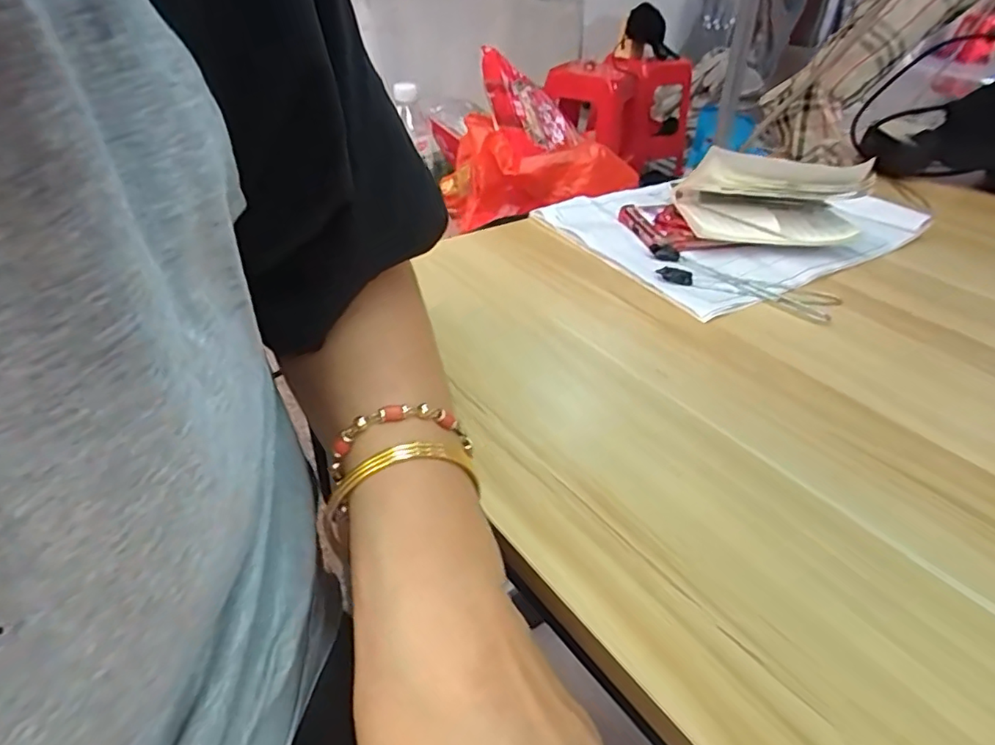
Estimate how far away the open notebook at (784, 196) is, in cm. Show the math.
Endpoints: (677, 211), (857, 228)
Real span: about 15.3 cm
Span in the image = sqrt((857 - 677)^2 + (228 - 211)^2) = 181 px
Focal length: about 580 px
Depth = focal length * real span / span in the image = 580 * 15.3 / 181 = 49.0 cm
